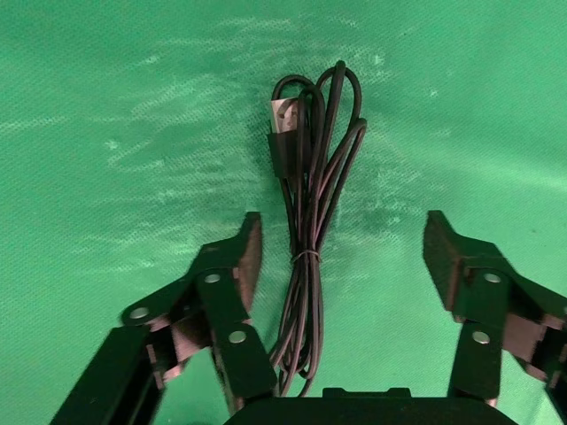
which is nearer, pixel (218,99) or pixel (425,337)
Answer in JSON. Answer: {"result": "pixel (218,99)"}
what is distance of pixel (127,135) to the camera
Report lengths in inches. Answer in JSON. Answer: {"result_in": 6}
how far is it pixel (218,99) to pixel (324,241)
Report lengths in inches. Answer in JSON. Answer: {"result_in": 3}
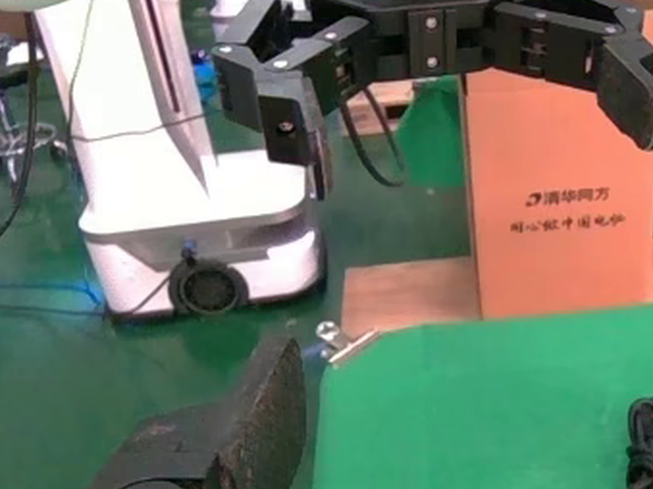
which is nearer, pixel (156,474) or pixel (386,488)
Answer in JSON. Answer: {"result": "pixel (156,474)"}
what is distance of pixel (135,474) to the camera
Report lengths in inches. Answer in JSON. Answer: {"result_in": 4}
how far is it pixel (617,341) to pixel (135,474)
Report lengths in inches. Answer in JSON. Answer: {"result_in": 34}
